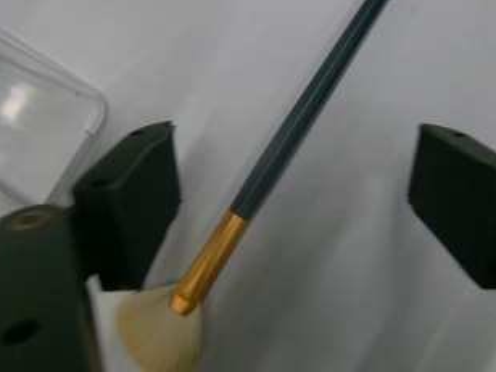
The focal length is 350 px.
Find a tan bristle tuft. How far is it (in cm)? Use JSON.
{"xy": [160, 335], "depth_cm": 11.0}
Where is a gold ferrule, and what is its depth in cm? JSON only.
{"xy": [194, 287], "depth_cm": 11.0}
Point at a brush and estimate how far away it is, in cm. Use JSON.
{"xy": [158, 311], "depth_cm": 11.0}
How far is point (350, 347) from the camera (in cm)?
11.6
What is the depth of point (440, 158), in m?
0.088
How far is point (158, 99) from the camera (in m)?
0.116
